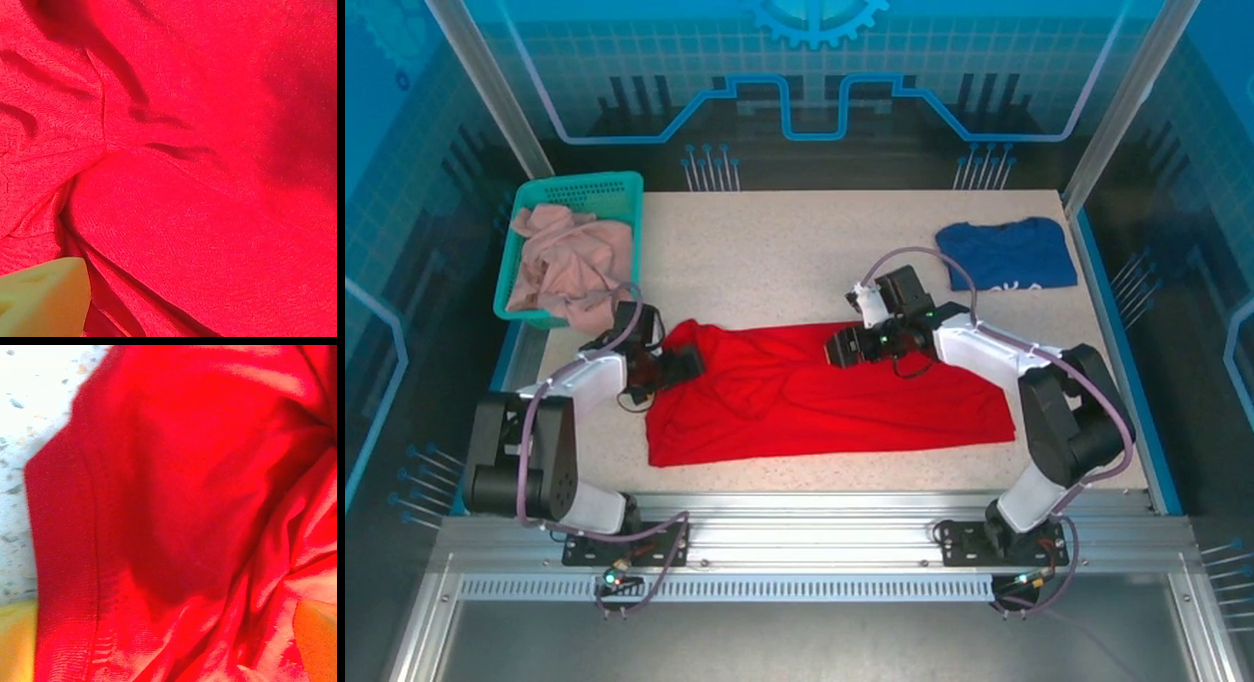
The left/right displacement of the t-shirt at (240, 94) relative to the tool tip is 1.1 cm right.
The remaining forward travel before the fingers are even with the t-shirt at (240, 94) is 9.3 cm.
